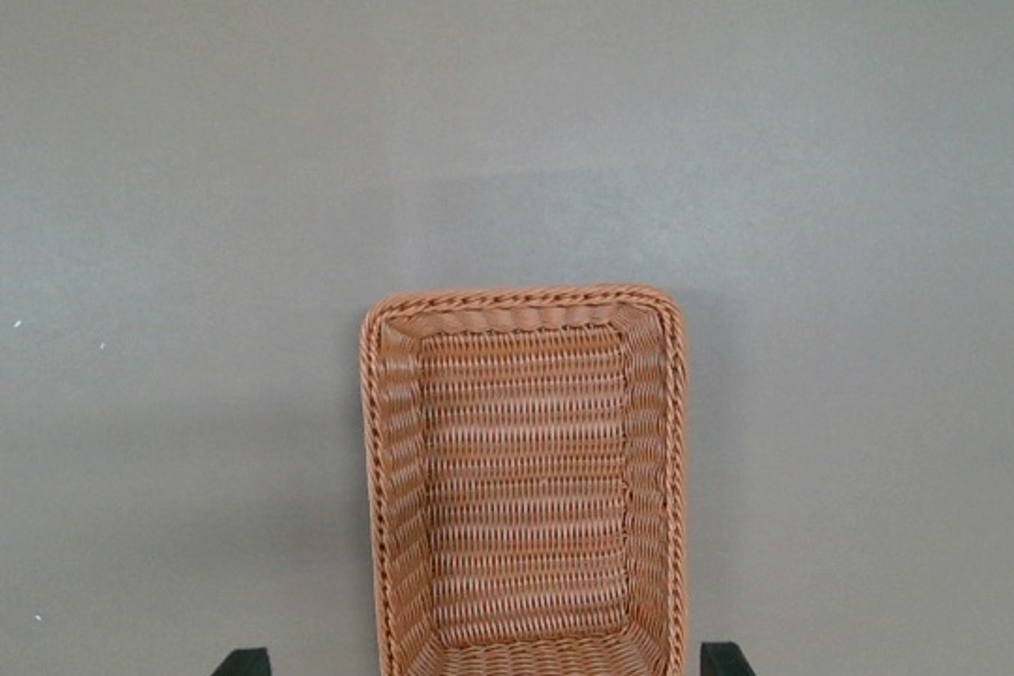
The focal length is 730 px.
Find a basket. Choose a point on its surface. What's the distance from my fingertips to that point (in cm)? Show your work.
Where the fingertips would meet: at (488, 658), depth ~ 16.4 cm
Basket: at (524, 410), depth ~ 60.5 cm
Ahead = object depth - fingertip depth = 60.5 - 16.4 = 44.1 cm
Right of the fingertips ~ 0.2 cm
Down from the fingertips ~ -4.6 cm
Straight-line distance = sqrt(ahead**2 + right**2 + down**2) = sqrt(44.1**2 + 0.2**2 + (-4.6)**2) = 44.3 cm
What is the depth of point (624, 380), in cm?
60.2
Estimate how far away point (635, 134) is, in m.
0.580
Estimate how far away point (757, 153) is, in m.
0.583
